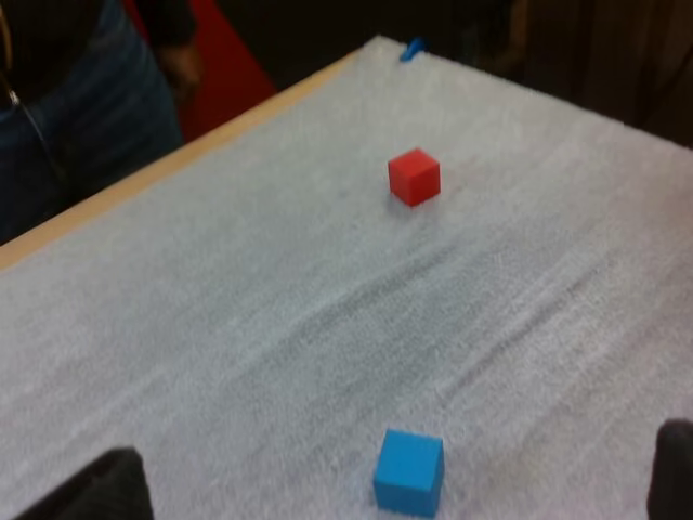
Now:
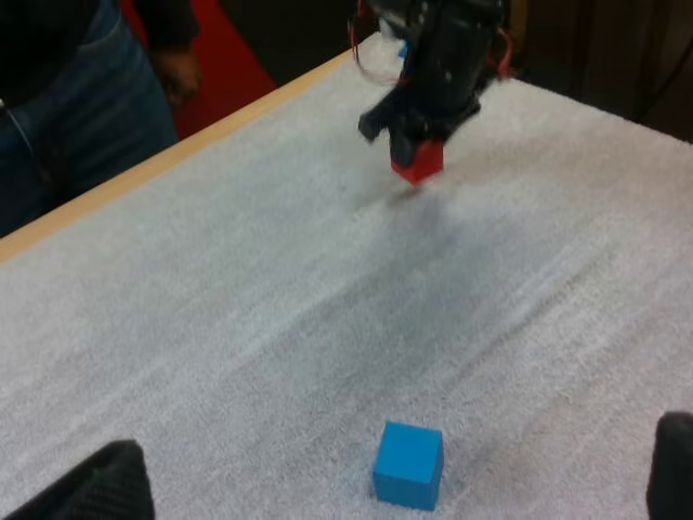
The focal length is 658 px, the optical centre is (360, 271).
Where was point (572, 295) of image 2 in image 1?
[572, 302]
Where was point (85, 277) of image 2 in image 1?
[85, 284]
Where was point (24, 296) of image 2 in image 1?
[25, 303]
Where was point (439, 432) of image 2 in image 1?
[439, 440]
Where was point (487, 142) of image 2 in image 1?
[488, 148]
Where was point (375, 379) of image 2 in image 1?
[375, 387]
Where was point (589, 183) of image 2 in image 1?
[590, 190]
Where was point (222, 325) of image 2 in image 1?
[223, 332]
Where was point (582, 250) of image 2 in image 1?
[582, 257]
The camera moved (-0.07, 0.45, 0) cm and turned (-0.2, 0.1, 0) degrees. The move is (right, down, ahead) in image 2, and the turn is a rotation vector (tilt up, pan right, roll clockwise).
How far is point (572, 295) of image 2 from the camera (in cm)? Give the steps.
In image 1: (572, 302)
Lens distortion: small
Corrected for the turn = (572, 302) rotated by (0.2, -0.1, 0) degrees = (571, 300)
Shift in y = 300 - 295 = 5 px, too small to triangulate
Depth: about 53.2 cm
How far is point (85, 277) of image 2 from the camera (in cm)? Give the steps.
In image 1: (85, 284)
Lens distortion: small
Corrected for the turn = (85, 284) rotated by (0.2, -0.1, 0) degrees = (84, 282)
Shift in y = 282 - 277 = 5 px, too small to triangulate
Depth: about 62.5 cm
